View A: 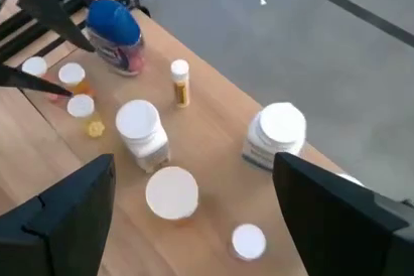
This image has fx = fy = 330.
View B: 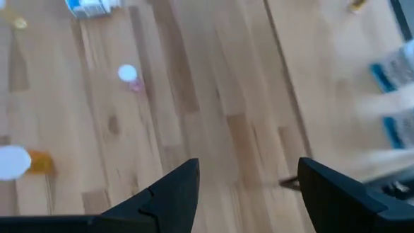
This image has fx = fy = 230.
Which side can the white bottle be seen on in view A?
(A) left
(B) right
(A) left
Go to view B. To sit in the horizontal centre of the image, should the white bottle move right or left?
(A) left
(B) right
(A) left
